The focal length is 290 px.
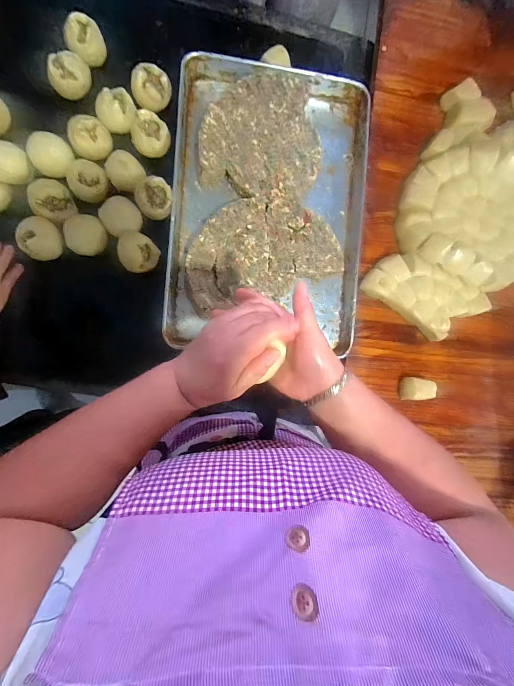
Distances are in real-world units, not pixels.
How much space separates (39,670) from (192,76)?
87.1 centimetres

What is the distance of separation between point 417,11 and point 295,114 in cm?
41.1

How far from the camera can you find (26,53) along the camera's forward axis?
0.688m

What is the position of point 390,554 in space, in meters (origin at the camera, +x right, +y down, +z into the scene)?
(0.088, 0.139, 0.192)

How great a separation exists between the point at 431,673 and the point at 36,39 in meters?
1.183

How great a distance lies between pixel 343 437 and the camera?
327mm

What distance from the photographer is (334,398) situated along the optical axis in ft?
1.065

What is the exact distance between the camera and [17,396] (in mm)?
1160

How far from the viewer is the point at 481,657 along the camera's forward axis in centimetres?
14.6

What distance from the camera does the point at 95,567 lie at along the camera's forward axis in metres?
0.182

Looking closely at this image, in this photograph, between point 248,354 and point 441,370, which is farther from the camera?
point 441,370

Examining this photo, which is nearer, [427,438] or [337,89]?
[427,438]

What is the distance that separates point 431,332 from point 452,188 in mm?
312

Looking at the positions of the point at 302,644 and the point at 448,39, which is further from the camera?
the point at 448,39

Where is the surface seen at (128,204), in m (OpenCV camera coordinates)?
(-0.256, -0.277, 0.581)

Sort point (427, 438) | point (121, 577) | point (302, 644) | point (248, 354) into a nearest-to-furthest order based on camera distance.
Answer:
point (302, 644) → point (121, 577) → point (248, 354) → point (427, 438)

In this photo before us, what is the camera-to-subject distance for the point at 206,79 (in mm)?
633

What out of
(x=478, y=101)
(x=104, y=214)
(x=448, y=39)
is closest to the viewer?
(x=104, y=214)

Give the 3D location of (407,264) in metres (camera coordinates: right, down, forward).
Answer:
(0.329, -0.171, 0.635)

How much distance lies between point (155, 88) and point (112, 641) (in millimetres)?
807

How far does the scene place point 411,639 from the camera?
154 mm

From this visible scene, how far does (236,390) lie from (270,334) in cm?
6.9

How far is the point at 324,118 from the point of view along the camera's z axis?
669 millimetres
